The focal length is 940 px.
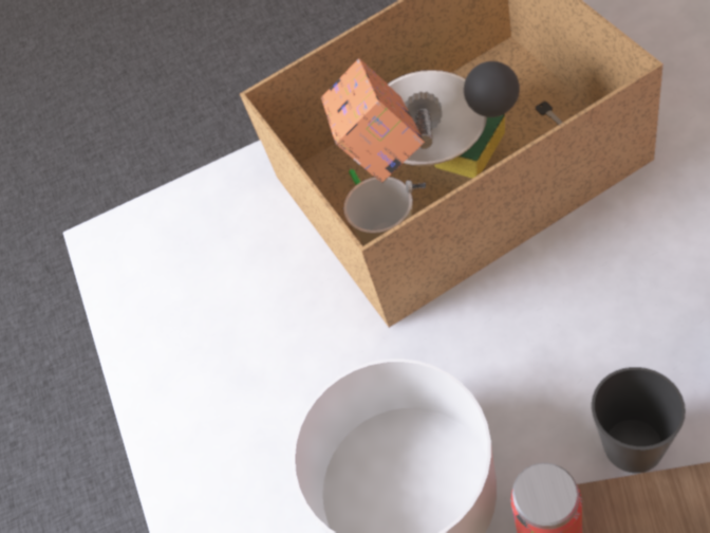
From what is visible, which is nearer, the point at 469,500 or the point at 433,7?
the point at 469,500

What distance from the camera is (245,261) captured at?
1.238 m

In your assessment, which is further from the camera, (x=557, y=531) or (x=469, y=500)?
(x=469, y=500)

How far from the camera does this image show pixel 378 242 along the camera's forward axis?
1.005m

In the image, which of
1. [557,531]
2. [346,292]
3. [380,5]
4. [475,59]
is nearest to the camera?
[557,531]

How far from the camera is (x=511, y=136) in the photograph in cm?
125.6

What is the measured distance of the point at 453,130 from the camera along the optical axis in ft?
3.895

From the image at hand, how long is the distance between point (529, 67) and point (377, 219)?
0.323 metres

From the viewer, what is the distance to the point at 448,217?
104.1 cm

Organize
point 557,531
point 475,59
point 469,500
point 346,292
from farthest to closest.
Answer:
point 475,59 > point 346,292 > point 469,500 > point 557,531

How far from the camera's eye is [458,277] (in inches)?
44.95

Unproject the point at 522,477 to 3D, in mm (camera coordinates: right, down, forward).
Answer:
(157, 198, 884)

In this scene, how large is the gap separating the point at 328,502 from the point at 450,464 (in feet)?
0.463

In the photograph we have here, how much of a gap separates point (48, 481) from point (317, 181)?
121.3 centimetres

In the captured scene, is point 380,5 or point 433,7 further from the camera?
point 380,5

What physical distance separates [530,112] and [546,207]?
192mm

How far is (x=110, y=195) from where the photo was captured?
255.1 cm

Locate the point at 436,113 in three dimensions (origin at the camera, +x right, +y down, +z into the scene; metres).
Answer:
(0.102, -0.190, 1.167)

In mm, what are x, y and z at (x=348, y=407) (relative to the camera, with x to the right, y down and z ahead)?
(-8, 156, 1034)

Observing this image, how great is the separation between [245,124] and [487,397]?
1681 mm

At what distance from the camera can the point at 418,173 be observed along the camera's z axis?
1.254 metres

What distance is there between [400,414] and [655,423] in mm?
275

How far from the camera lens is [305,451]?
0.984 m
